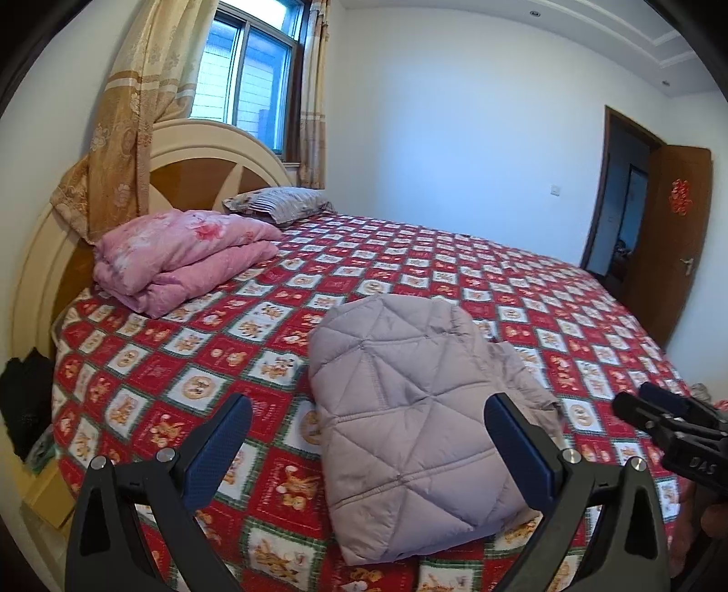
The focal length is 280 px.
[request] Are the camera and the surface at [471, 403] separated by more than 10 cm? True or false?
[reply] true
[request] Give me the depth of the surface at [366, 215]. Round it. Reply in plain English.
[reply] Looking through the camera, the surface at [366, 215] is about 238 cm away.
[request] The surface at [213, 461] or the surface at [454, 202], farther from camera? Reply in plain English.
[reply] Checking the surface at [213, 461] against the surface at [454, 202], the farther from the camera turns out to be the surface at [454, 202].
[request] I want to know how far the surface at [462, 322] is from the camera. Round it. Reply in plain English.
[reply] Along the camera's viewing axis, the surface at [462, 322] is 37 cm out.
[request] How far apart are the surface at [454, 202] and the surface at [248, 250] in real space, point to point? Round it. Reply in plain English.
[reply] Taking depth into account, the surface at [454, 202] and the surface at [248, 250] are 193 cm apart.
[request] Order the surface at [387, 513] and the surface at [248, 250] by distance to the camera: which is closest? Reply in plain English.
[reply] For the surface at [387, 513] versus the surface at [248, 250], closer to the camera is the surface at [387, 513].
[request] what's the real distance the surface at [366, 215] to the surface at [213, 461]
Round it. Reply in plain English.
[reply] As the crow flies, the surface at [366, 215] to the surface at [213, 461] is 248 cm.
